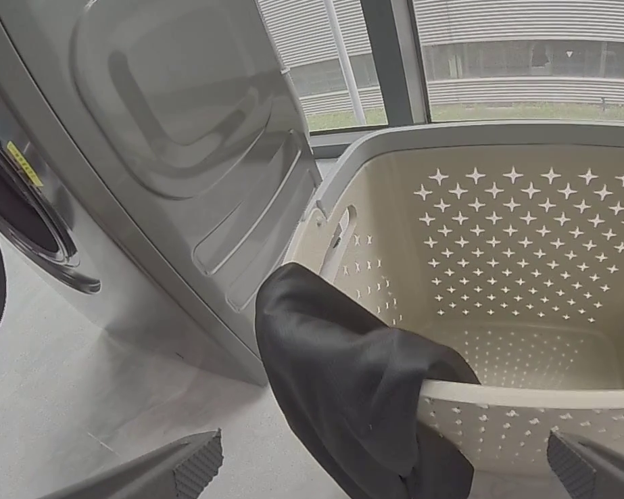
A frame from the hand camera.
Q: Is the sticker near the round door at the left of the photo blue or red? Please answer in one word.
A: Yellow.
Q: Which would the camera see as farther away: point x=131, y=180 or the black garment seen at x=350, y=390?
A: Point x=131, y=180.
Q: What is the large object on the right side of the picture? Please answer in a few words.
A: A beige perforated laundry basket.
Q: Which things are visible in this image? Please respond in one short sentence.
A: The image shows a laundry basket, a black cloth, a grey front-loading machine, a window and two gripper fingers.
